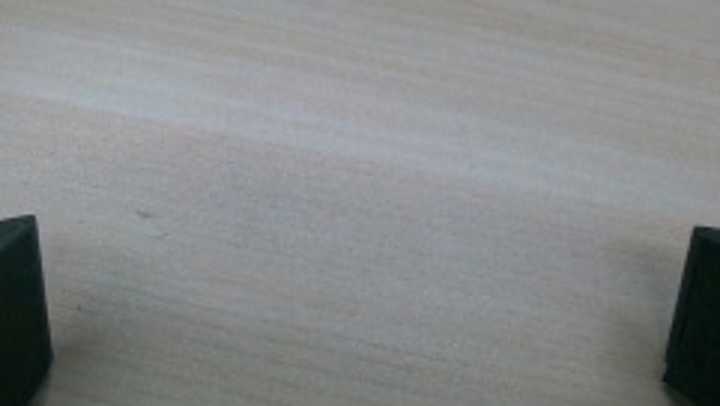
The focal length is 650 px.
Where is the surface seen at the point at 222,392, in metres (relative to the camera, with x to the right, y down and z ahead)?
(-0.016, 0.022, 0.074)

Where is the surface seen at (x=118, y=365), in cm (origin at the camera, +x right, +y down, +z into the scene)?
(-2.8, 1.9, 7.3)

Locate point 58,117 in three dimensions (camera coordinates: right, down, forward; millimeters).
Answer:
(-42, -12, 87)

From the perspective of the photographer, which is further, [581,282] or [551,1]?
[551,1]

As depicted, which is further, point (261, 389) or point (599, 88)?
point (599, 88)

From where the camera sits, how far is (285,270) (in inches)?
3.21

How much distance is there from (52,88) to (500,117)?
6.4 centimetres

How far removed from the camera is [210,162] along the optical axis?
0.086 meters

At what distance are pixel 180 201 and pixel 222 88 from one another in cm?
1.9

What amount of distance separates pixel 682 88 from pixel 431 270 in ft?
0.166

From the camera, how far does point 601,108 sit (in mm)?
99

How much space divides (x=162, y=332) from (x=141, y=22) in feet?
0.162

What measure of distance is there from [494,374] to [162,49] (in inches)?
2.54

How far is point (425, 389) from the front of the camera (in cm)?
7.7

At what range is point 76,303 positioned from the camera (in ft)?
0.247

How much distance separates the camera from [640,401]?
0.079m

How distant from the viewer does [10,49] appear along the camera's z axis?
0.092 metres

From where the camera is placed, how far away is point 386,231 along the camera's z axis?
0.280 feet

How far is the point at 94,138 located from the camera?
8.6 cm

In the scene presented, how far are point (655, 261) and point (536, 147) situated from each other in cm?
2.1
